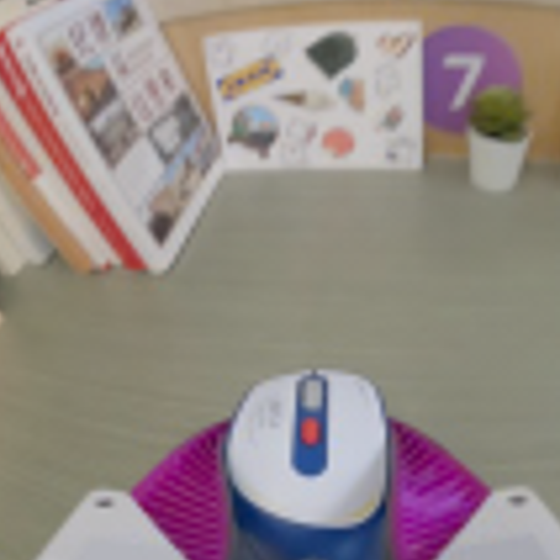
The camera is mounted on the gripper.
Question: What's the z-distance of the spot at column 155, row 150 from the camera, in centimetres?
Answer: 38.9 cm.

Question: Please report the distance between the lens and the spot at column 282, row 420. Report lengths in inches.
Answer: 5.3 in.

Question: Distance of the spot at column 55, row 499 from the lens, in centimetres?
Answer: 26.4 cm.

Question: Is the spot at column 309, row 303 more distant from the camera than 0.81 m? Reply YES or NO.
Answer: NO.

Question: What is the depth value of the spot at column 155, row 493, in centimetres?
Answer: 10.7 cm.

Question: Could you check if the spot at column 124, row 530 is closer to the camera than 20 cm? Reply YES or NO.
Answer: YES.

